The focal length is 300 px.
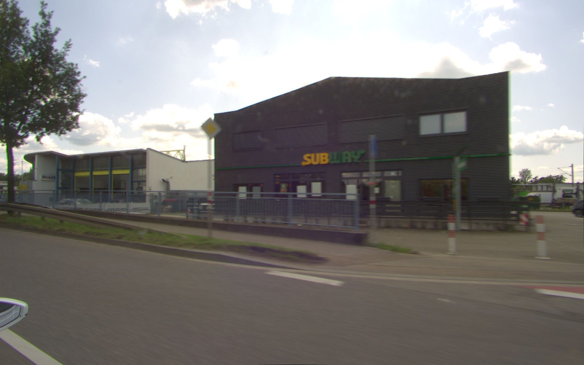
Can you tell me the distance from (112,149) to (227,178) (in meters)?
17.9

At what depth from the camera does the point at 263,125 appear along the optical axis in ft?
66.6

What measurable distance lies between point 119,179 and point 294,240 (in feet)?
134

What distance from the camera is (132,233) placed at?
318 inches

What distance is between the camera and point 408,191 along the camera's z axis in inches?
651

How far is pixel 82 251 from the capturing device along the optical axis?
691cm

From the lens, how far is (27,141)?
13256mm

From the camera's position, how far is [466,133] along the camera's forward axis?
15.5 m

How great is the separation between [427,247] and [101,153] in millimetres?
34554

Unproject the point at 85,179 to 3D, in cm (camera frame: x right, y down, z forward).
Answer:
(-2585, -99, 3737)

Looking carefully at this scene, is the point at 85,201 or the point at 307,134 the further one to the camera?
the point at 307,134

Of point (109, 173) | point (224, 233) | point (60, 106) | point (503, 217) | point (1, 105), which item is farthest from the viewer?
point (109, 173)

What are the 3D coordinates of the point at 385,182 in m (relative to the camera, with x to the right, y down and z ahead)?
(5.33, -0.28, 17.08)

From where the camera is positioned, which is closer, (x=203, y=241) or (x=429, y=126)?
(x=203, y=241)

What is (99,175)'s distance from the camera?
38939 mm

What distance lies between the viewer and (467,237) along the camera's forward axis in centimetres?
1105

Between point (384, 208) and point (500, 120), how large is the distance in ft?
24.0

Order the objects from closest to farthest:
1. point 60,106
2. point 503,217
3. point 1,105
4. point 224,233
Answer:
point 224,233, point 503,217, point 1,105, point 60,106

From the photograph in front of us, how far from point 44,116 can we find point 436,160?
63.3 feet

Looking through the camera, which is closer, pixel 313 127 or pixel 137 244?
pixel 137 244

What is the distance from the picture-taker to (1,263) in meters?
5.91

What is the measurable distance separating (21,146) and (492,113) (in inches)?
883

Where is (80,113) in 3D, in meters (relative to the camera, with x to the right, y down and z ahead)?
(-10.92, -3.68, 15.36)
